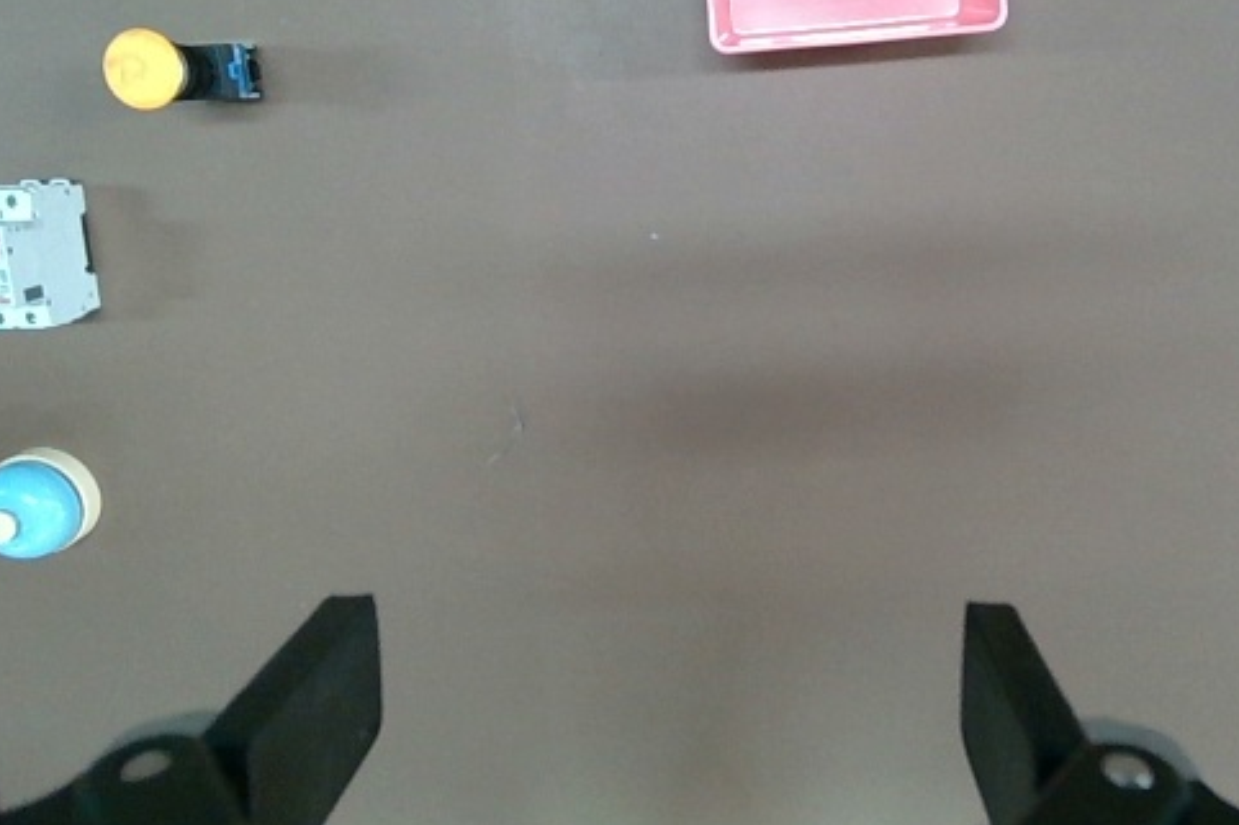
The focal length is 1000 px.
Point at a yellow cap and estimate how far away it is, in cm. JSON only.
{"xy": [142, 68], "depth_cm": 48.2}
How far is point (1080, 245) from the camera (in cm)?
57.2
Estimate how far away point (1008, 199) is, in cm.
56.7
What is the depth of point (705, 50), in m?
0.555
